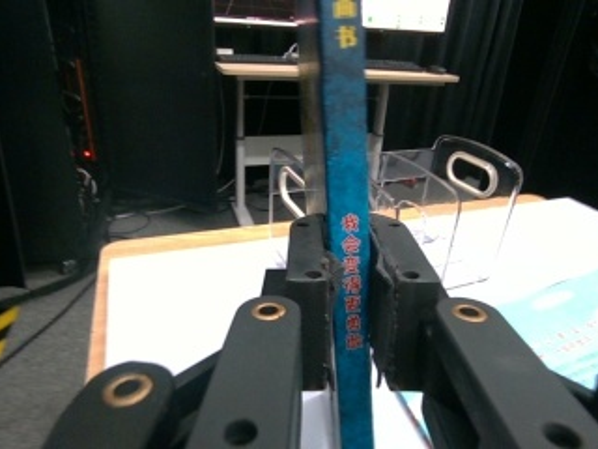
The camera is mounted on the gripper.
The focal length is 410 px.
What depth would a depth sensor at the camera report for the spot at (159, 197), in cm?
=> 194 centimeters
Need depth of the spot at (449, 101) from the camera. (in cm)
=> 254 centimeters
Report the depth value at the spot at (2, 133). (in cm)
=> 124 centimeters
Who's closer to the camera, the spot at (58, 287) or the spot at (43, 406)?
=> The spot at (43, 406)
